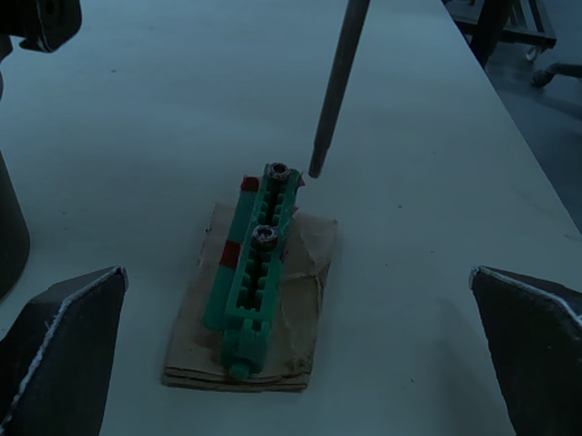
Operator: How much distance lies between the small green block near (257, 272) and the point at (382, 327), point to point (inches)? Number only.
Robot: 1.1
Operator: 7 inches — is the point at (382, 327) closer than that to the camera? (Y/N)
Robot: Y
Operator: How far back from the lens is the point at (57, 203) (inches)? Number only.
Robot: 4.9
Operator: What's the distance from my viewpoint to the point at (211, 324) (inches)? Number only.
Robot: 3.6
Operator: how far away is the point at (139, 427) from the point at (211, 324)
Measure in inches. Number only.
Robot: 0.8
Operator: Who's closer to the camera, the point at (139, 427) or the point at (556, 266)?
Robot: point at (139, 427)
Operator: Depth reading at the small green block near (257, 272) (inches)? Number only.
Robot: 3.8
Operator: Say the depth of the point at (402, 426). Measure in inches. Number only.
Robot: 3.5
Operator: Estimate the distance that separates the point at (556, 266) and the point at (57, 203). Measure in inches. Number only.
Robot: 4.8
